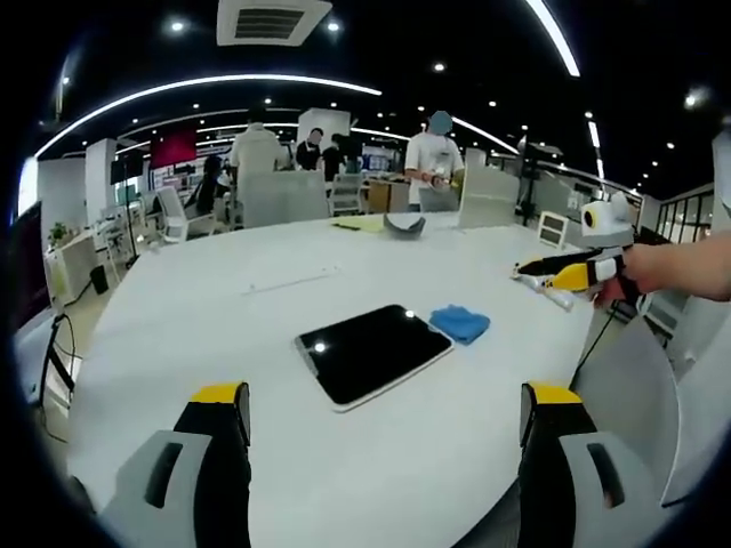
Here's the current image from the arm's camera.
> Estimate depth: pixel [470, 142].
About 521.8 cm.
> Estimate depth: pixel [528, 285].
About 66.2 cm.
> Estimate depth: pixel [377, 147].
About 540.4 cm.
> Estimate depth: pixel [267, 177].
About 103.1 cm.
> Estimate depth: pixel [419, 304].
About 52.9 cm.
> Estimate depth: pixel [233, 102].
About 352.4 cm.
